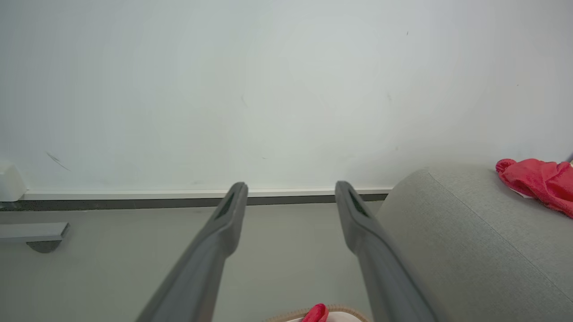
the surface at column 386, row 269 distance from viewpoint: 6.4 centimetres
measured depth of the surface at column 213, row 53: 49.5 centimetres
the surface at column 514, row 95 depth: 77.5 centimetres
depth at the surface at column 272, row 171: 73.2 centimetres
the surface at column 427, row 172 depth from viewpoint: 54.3 centimetres
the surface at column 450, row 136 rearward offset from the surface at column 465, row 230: 40.0 centimetres
